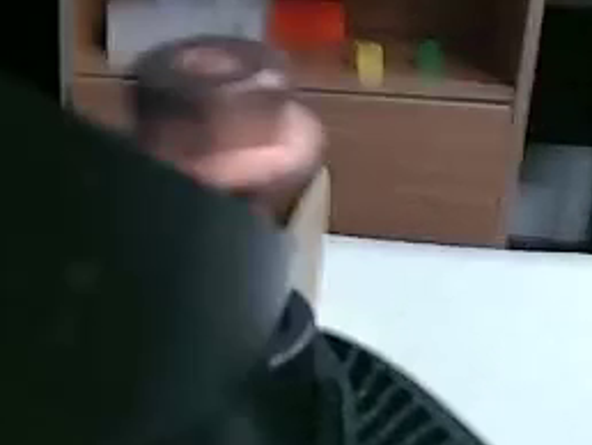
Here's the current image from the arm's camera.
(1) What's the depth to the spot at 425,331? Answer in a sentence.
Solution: The depth of the spot at 425,331 is 0.375 meters.
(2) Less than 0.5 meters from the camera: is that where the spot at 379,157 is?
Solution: no
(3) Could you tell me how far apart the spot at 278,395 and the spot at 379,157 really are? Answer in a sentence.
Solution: The distance of the spot at 278,395 from the spot at 379,157 is about 1.135 meters.
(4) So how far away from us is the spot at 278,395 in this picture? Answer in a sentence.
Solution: The image puts the spot at 278,395 at a depth of 0.120 meters.
